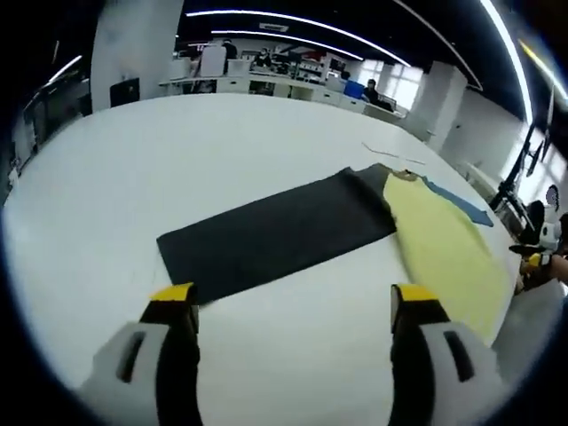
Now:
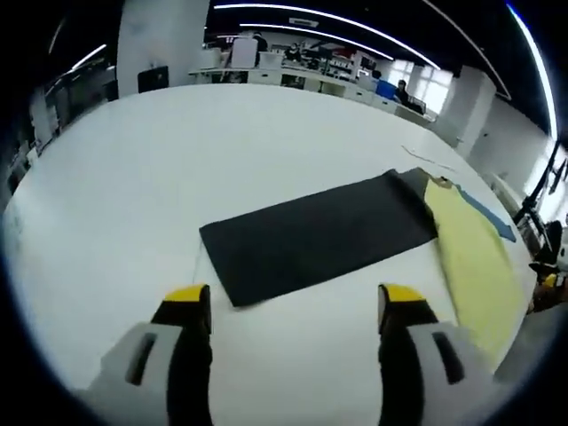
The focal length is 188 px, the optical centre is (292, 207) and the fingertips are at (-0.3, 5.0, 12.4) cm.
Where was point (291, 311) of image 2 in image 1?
[241, 309]
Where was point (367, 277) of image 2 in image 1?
[320, 275]
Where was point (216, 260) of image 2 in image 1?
[171, 268]
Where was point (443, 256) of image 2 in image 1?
[403, 249]
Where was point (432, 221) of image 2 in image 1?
[389, 215]
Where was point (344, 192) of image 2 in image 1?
[296, 193]
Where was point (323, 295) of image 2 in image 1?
[276, 293]
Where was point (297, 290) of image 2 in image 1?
[247, 290]
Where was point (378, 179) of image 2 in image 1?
[331, 179]
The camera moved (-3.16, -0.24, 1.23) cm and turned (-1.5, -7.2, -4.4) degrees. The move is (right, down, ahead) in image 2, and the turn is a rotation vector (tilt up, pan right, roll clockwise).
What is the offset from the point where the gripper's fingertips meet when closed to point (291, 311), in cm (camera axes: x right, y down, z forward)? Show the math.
In image 1: (241, 309)
Lens distortion: too large to triangulate
Depth by eye ≈ 13.2 cm
Right of the camera ≈ -0.1 cm
Down from the camera ≈ 8.1 cm
Offset = (right, down, depth) − fingertips = (-0.1, 8.1, 13.2) − (-0.3, 5.0, 12.4) = (0.2, 3.1, 0.8) cm
If I closed now, would that point be between the fingertips? no
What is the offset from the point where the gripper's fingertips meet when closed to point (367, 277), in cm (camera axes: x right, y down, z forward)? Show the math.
In image 1: (320, 275)
Lens distortion: too large to triangulate
Depth by eye ≈ 16.4 cm
Right of the camera ≈ 7.3 cm
Down from the camera ≈ 6.8 cm
Offset = (right, down, depth) − fingertips = (7.3, 6.8, 16.4) − (-0.3, 5.0, 12.4) = (7.6, 1.8, 4.0) cm
If I closed now, would that point be between the fingertips? no
